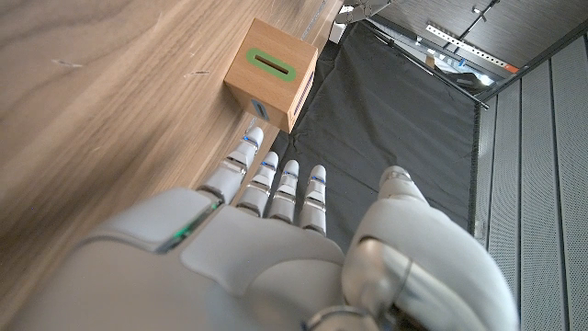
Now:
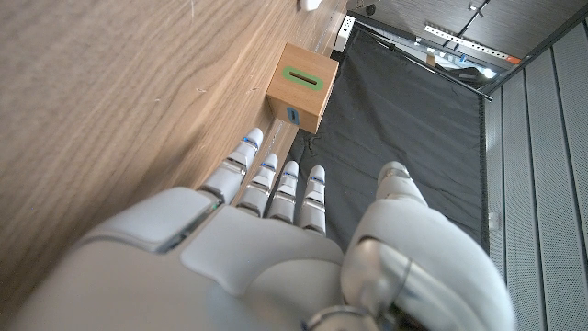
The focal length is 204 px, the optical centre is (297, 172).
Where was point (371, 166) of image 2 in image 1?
[358, 169]
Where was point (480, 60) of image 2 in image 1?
[478, 66]
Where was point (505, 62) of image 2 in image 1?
[503, 70]
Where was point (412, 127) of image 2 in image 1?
[405, 130]
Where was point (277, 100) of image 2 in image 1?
[238, 90]
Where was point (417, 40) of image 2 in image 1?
[418, 40]
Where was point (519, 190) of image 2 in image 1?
[505, 201]
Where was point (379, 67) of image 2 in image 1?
[376, 63]
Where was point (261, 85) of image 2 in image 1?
[213, 69]
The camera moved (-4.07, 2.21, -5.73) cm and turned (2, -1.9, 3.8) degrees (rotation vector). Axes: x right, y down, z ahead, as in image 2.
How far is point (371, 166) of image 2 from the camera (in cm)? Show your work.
In image 1: (358, 169)
Lens distortion: small
With the camera's turn undone = (358, 169) rotated by (-2, 1.9, -3.8) degrees = (365, 172)
Parallax in x = 365 - 371 = -6 px, too small to triangulate
Estimated depth ~ 80.2 cm
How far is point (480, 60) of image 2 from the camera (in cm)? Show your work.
In image 1: (478, 66)
Lens distortion: small, but non-square pixels can throw off triangulation
Estimated depth ~ 187.8 cm
